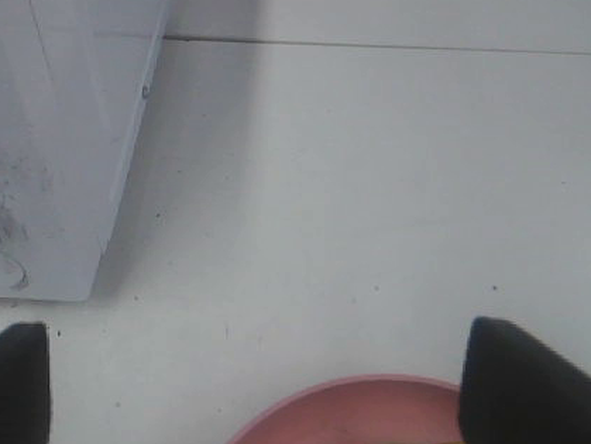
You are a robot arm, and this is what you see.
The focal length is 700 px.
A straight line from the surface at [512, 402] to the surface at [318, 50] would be forty-eight centimetres long.
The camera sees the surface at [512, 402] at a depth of ten centimetres.
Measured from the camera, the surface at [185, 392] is thirty-seven centimetres away.
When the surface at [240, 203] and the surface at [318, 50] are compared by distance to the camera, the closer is the surface at [240, 203].
